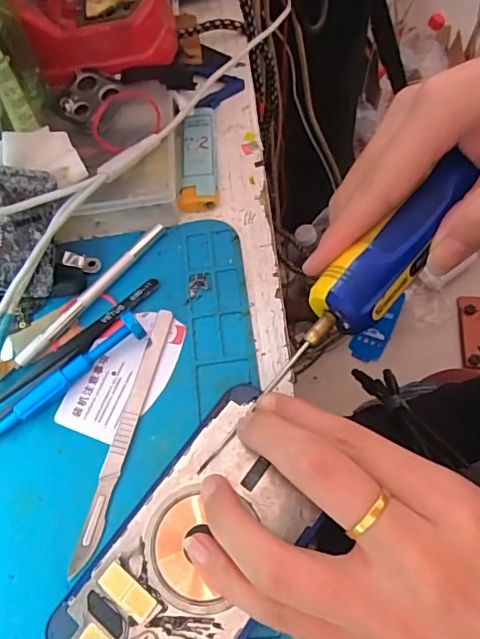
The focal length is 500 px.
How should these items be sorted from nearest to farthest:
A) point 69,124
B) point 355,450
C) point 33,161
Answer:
point 355,450, point 33,161, point 69,124

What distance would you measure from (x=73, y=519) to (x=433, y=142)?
239mm

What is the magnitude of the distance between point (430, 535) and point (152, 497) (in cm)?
11.7

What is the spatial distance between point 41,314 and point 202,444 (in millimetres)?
124

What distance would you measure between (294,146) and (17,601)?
0.896 meters

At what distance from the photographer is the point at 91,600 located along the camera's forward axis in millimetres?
207

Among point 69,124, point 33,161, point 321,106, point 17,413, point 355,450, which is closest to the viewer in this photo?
point 355,450

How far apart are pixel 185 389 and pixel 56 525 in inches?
3.52

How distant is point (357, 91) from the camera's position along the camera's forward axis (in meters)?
0.913

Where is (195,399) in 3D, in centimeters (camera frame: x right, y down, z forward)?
(-2.4, 4.1, 25.3)

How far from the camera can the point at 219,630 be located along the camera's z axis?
0.198 metres

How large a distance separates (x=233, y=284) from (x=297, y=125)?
2.398ft

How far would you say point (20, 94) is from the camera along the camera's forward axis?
0.272 meters

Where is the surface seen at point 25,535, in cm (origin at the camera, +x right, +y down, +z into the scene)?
(-10.3, 10.3, 23.0)

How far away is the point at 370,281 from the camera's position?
240mm

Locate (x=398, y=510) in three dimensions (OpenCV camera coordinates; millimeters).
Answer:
(55, 68, 179)

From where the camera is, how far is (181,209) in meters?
0.308

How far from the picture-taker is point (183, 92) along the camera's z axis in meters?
0.315

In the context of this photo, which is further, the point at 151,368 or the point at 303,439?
the point at 151,368

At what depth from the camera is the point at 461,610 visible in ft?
0.549

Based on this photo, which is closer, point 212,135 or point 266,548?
point 266,548

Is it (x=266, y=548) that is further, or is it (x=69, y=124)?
(x=69, y=124)

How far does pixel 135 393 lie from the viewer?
0.255 meters
